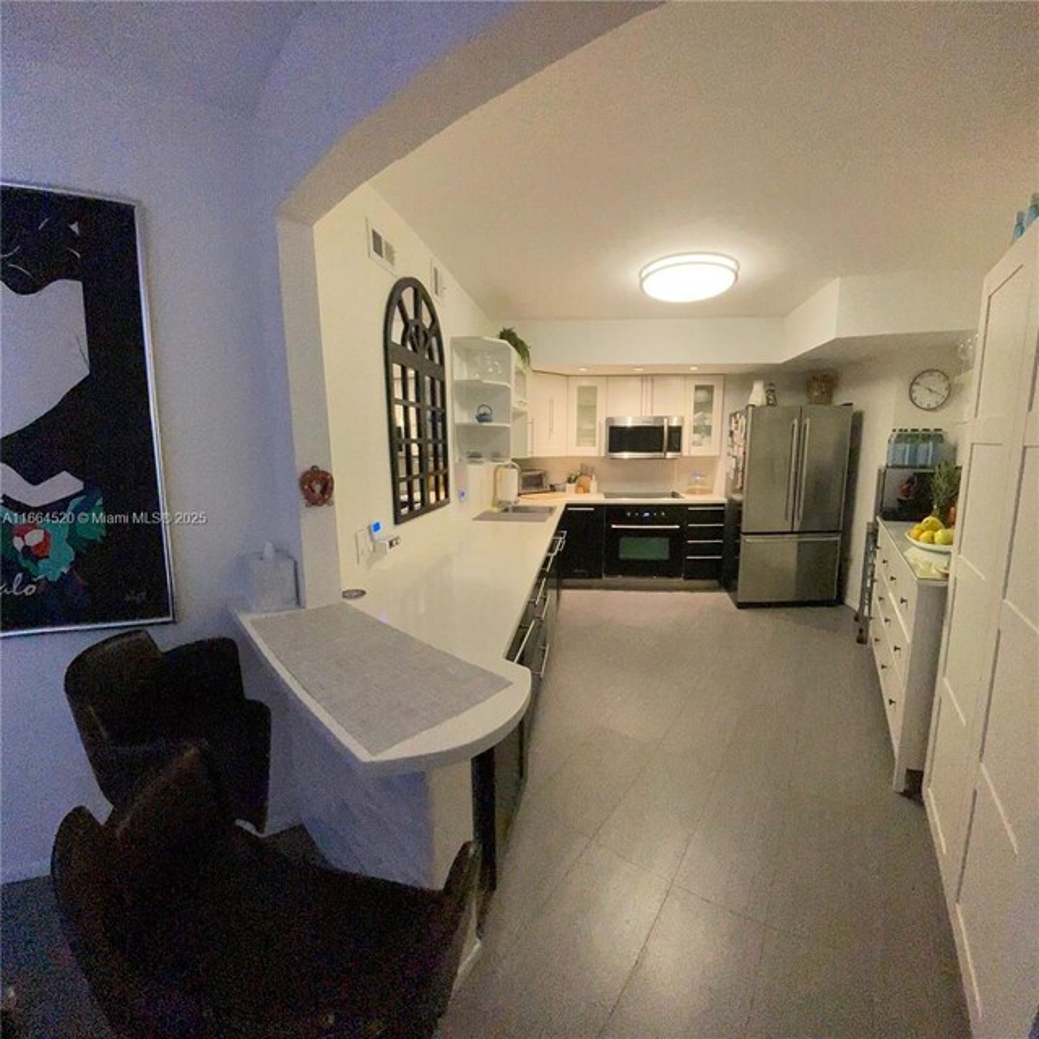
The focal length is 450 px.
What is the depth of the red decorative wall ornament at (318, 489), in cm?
153.8
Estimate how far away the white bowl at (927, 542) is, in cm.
199.5
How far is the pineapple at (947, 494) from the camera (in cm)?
274.6
